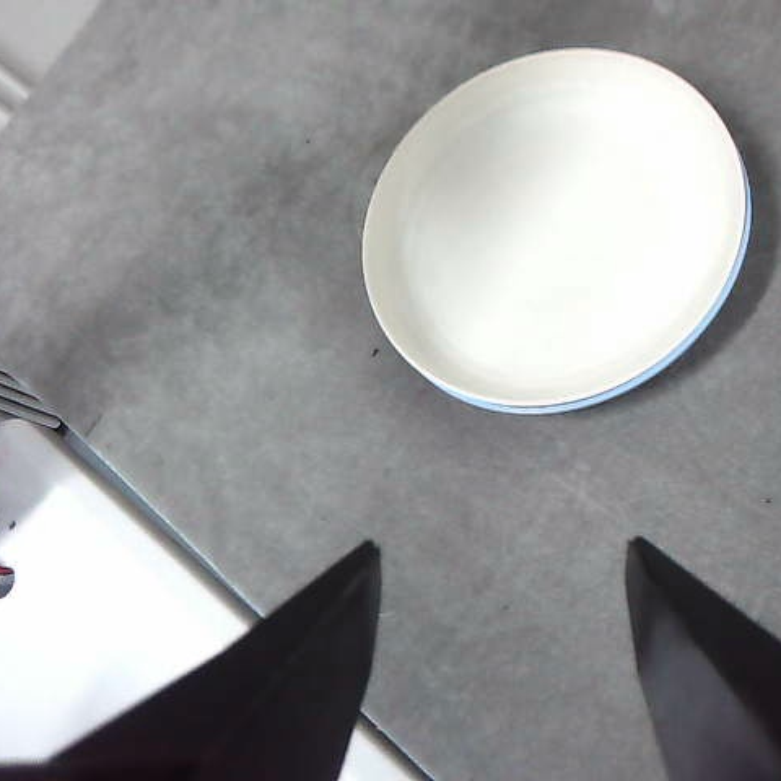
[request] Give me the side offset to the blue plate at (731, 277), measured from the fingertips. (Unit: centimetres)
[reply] 10.7 centimetres right or so.
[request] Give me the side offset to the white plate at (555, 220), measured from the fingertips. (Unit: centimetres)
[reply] 3.1 centimetres right or so.
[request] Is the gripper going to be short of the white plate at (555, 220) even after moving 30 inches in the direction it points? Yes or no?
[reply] no
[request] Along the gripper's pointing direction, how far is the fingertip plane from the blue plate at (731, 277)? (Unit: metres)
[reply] Approx. 0.233 metres.
